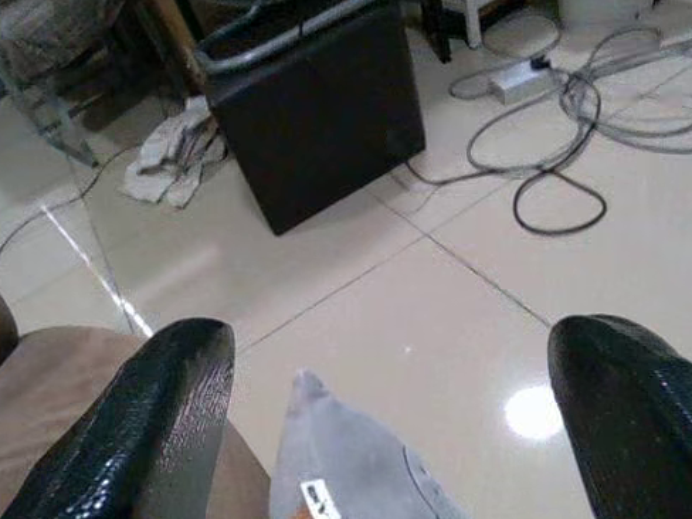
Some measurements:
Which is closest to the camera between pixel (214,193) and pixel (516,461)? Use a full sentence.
Between pixel (516,461) and pixel (214,193), the nearer to the camera turns out to be pixel (516,461).
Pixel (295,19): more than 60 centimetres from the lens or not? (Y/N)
Y.
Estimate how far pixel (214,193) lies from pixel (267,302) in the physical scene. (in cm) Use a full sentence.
The direct distance between pixel (267,302) and pixel (214,193) works out to 40.9 centimetres.
